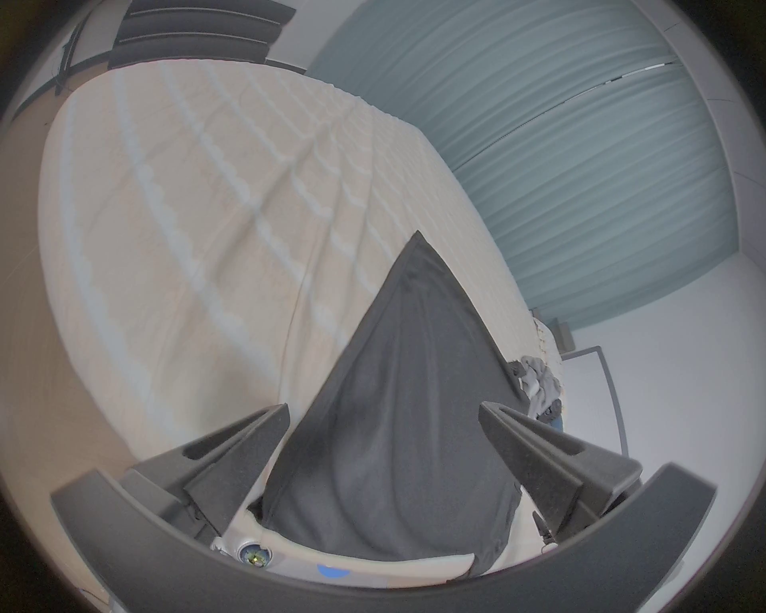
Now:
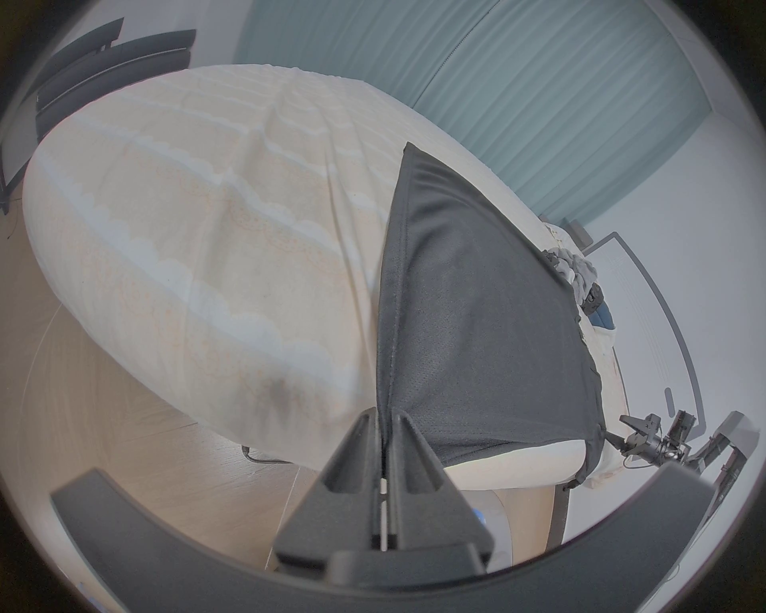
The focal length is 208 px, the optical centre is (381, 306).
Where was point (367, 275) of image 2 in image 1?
[293, 406]
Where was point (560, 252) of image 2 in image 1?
[533, 361]
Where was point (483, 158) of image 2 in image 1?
[500, 240]
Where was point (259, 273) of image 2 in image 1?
[201, 392]
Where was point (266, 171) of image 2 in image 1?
[241, 267]
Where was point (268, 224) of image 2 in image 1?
[221, 340]
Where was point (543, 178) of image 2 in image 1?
[549, 276]
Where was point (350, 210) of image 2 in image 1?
[307, 329]
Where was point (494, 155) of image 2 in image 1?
[511, 241]
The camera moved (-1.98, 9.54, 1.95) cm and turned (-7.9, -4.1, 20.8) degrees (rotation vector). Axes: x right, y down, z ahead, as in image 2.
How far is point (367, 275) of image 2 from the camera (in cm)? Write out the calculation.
Match in image 1: (293, 406)
Lens distortion: too large to triangulate
Depth by eye ~ 13.9 cm
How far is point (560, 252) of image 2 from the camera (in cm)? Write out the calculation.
Match in image 1: (533, 361)
Lens distortion: too large to triangulate
Depth by eye ~ 59.1 cm
